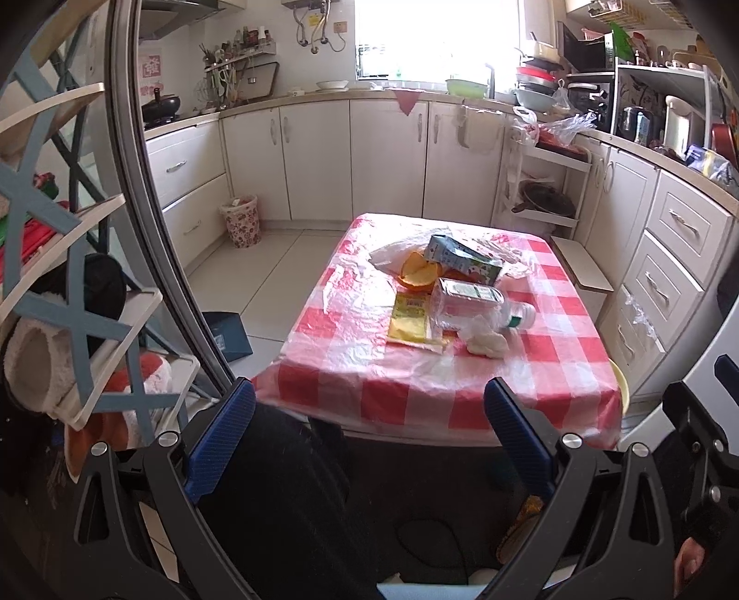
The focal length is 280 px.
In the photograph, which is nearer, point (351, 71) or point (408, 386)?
point (408, 386)

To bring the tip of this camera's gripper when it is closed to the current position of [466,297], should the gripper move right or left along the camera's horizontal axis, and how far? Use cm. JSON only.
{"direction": "right", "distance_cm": 13.2}

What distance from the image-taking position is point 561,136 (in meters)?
0.85

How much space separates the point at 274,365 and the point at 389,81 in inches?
72.93

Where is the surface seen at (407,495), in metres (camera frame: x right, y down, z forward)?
(0.096, 0.472, 0.563)

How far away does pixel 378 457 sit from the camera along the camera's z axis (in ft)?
2.12

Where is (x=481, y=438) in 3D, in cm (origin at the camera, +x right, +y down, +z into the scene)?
(14.7, 18.0, 31.4)

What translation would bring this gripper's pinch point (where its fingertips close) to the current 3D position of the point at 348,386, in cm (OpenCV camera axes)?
(-2.2, 7.0, 19.8)

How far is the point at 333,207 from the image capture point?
1.48m

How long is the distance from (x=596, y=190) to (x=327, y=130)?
1275 mm

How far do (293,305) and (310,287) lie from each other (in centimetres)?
12.7

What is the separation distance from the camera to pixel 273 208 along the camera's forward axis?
152.8 centimetres

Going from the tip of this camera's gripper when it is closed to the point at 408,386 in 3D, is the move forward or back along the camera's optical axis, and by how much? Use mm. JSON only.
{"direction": "forward", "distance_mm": 192}

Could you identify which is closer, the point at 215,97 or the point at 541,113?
the point at 541,113

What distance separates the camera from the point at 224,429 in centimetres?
8.0

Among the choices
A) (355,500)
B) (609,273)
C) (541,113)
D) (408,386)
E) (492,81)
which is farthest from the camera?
(492,81)

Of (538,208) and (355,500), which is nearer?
(355,500)

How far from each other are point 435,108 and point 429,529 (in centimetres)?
152.6

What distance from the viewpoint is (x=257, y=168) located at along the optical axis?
137.7 centimetres

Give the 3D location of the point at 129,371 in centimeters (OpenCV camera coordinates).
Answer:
(-32.6, 9.9, 27.9)

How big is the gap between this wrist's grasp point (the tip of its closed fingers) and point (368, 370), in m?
0.21

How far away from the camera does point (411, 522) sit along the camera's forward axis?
508 mm

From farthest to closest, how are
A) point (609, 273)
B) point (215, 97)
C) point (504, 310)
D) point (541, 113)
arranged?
point (215, 97)
point (541, 113)
point (609, 273)
point (504, 310)

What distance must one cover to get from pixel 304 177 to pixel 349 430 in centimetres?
136.4

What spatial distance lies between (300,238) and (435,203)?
76.1 centimetres

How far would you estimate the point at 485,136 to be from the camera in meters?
1.00

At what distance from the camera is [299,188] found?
1.43 metres
